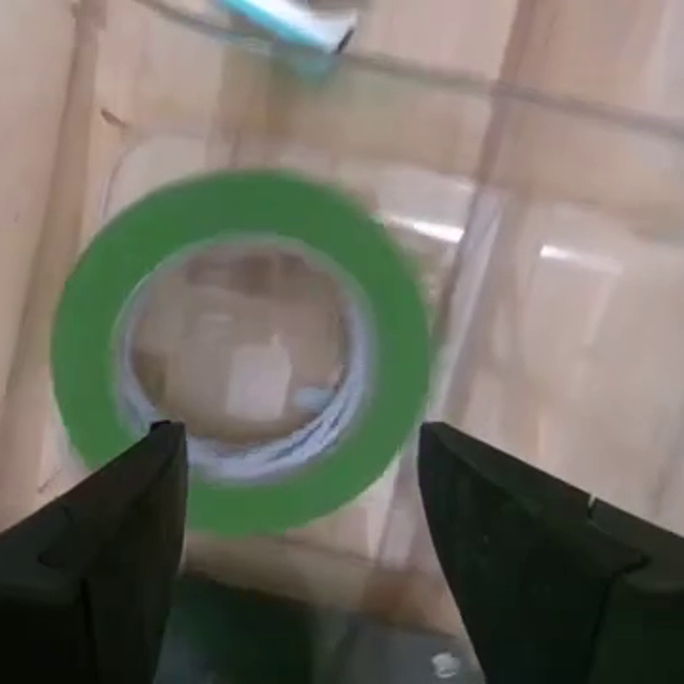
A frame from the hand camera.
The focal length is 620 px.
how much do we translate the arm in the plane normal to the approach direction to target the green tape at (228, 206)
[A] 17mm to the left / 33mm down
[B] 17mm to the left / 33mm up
B
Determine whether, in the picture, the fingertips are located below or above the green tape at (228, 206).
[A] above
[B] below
B
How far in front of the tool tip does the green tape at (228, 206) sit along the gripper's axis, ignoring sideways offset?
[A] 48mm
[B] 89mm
B
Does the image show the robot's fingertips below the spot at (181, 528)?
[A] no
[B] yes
A
